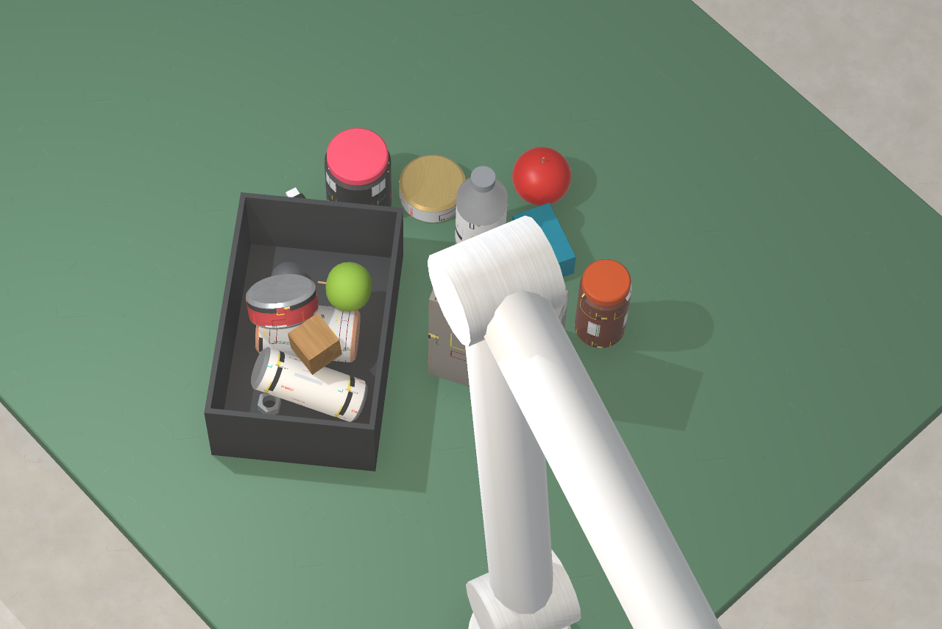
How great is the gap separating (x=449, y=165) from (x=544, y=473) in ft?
2.33

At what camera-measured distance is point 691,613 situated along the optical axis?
212.5cm

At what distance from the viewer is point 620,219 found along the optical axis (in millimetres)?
3117

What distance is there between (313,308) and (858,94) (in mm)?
1394

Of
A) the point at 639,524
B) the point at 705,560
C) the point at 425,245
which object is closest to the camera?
the point at 639,524

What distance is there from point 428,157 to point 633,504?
1.04 meters

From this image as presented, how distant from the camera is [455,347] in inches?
115.00

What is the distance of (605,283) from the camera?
293.1 centimetres

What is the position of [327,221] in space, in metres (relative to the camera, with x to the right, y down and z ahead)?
(-0.177, -0.115, 3.015)

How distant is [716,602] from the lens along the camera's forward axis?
287.9 cm

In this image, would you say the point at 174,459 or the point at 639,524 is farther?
the point at 174,459

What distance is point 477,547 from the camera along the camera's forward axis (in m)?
2.90

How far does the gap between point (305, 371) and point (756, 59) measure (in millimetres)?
775

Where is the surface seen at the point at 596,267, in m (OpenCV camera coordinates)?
(0.151, -0.056, 2.941)

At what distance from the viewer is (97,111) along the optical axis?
3.17 m

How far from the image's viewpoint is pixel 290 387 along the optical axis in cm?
291.2
